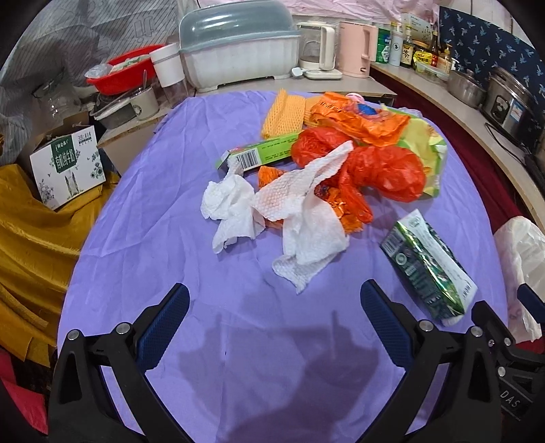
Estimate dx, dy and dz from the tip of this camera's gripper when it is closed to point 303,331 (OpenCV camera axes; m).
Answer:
(0.028, 0.066, 0.041)

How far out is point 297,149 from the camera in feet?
0.78

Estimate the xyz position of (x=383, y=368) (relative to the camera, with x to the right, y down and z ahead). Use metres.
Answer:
(0.105, 0.140, 0.142)

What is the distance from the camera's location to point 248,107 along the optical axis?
401 millimetres

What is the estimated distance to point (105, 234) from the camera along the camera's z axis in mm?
242

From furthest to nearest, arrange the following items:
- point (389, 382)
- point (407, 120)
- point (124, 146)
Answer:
point (124, 146) > point (407, 120) > point (389, 382)

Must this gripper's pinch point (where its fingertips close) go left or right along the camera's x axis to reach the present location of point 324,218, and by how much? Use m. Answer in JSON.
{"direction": "right", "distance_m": 0.051}

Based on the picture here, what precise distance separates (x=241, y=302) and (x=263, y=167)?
0.16 metres

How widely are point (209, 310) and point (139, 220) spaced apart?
165 mm

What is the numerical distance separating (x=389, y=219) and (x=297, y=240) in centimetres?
13.7

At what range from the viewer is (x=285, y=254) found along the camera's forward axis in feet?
0.63

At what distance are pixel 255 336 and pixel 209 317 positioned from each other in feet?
0.15

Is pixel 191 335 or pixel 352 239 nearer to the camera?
pixel 191 335

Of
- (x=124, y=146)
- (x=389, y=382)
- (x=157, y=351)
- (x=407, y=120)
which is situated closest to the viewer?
(x=157, y=351)

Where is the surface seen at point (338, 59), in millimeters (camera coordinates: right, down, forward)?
(261, -650, 627)

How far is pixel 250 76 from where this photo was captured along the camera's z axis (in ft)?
1.88

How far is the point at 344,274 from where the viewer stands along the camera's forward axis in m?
0.20

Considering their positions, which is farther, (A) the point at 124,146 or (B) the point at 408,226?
(A) the point at 124,146

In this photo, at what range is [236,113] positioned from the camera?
0.39 m

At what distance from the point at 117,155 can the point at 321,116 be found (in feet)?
2.25

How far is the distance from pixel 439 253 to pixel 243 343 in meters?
0.21

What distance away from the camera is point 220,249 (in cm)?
20.2

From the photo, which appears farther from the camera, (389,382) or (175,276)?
(175,276)

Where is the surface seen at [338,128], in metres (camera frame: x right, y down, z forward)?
(0.082, -0.116, 0.236)

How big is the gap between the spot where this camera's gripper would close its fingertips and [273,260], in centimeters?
6.6

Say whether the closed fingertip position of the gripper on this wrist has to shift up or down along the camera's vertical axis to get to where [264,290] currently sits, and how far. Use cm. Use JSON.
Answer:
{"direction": "down", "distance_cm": 3.2}

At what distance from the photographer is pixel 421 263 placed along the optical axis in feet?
0.53
